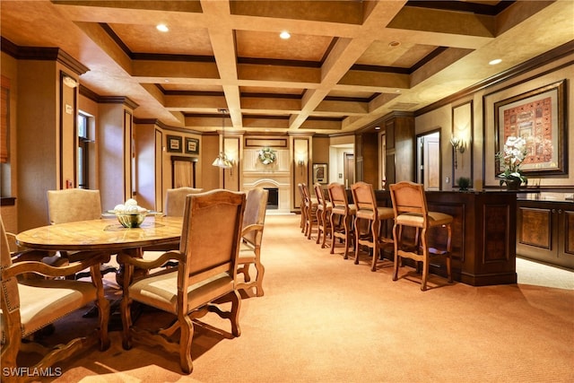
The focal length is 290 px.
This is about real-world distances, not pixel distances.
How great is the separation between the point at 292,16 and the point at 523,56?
11.4 ft

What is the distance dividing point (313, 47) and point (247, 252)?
12.2 ft

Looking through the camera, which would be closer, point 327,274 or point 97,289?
point 97,289

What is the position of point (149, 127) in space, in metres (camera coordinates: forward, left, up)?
(8.25, 3.87, 1.79)

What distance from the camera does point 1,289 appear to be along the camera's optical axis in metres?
1.28

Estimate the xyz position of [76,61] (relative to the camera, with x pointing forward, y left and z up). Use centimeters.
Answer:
(421, 302, 187)

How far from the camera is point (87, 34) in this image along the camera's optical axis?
353 centimetres

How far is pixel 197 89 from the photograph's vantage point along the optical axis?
6.98 meters

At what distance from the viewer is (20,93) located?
3805 mm

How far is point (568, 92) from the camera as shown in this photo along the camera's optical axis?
386 centimetres

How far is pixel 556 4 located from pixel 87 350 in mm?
5061

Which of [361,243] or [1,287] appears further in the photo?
[361,243]

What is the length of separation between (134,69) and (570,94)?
6.45m

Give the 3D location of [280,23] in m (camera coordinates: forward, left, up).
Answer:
(3.48, 0.08, 1.99)

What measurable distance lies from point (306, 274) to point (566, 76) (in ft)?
14.1

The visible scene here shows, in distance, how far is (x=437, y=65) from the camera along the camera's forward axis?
4922 millimetres

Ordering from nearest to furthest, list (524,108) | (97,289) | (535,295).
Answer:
(97,289)
(535,295)
(524,108)

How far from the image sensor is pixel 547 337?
194 centimetres

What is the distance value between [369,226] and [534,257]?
86.7 inches

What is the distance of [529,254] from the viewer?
4.09m

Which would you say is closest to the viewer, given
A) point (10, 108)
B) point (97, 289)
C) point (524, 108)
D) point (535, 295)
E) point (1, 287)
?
point (1, 287)

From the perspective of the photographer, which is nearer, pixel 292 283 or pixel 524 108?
pixel 292 283

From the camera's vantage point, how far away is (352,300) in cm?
262
